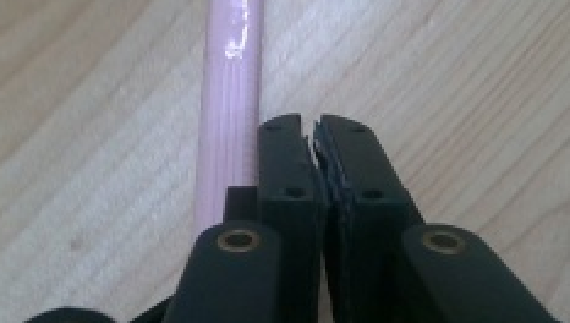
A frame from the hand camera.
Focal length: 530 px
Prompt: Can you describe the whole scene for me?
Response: My black gripper reaches up from the bottom of the view, with its two jaws almost touching. A slim, shiny, pinkish-purple object with lengthwise lines lies just to the left of the jaws. Everything is over a light surface with diagonal wood grain.

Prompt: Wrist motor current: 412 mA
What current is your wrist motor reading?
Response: My wrist motor current reads 412 mA.

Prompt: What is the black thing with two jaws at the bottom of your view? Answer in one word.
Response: Gripper

Prompt: please estimate depth for the point at (233, 59)
Tell me briefly.
Response: About 0.12 metres.

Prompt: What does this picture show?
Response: A black gripper with its jaws nearly closed is above a pale wooden surface, beside a slim pinkish-purple plastic object.

